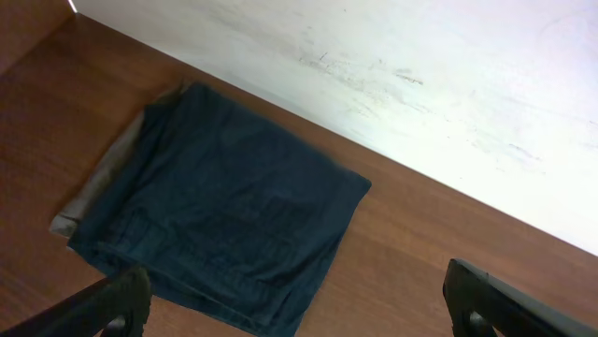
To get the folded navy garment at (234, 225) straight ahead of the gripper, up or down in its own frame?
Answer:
The gripper should go down.
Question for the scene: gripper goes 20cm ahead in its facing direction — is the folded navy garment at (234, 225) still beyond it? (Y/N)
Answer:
Y.
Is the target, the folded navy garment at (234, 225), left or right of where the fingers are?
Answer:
Hmm, left.
